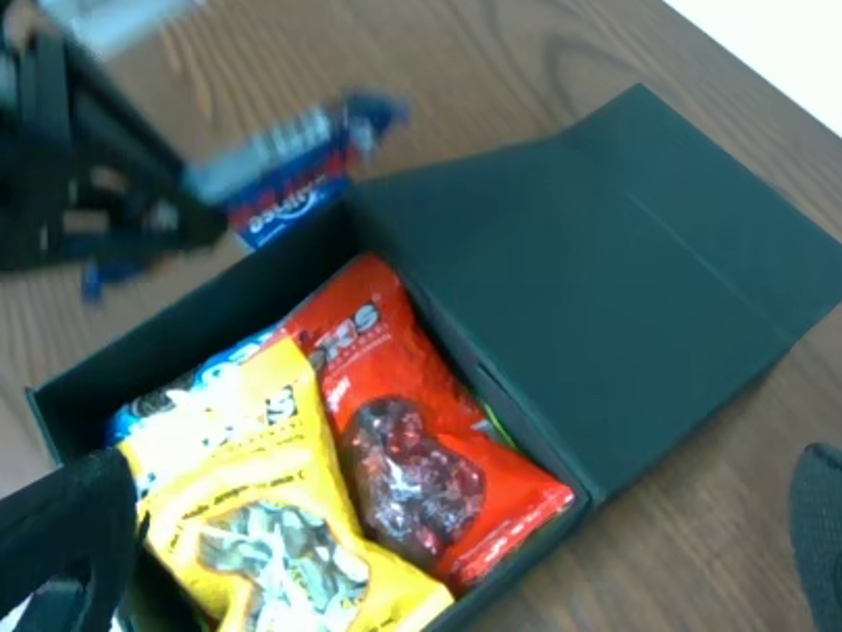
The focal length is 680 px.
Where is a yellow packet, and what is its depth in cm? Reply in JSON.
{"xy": [256, 539], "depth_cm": 29.4}
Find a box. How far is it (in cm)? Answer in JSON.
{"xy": [616, 271], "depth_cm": 38.8}
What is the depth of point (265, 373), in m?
0.327
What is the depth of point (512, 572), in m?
0.281
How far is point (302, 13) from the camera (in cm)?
55.1
